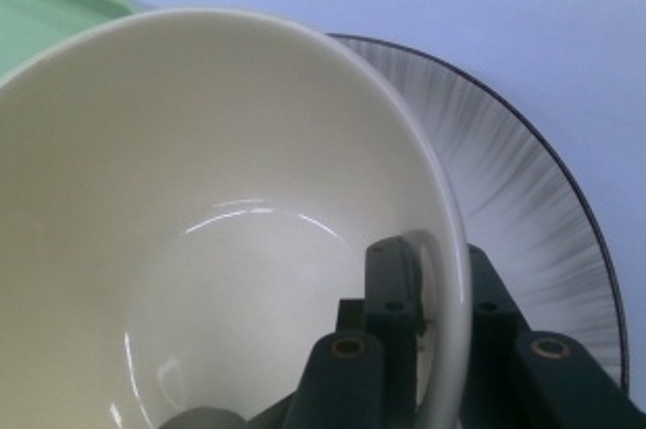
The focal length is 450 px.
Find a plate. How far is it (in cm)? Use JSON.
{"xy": [534, 175], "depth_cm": 13.5}
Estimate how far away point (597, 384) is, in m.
0.06
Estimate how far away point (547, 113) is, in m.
0.15
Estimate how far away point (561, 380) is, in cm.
6.2
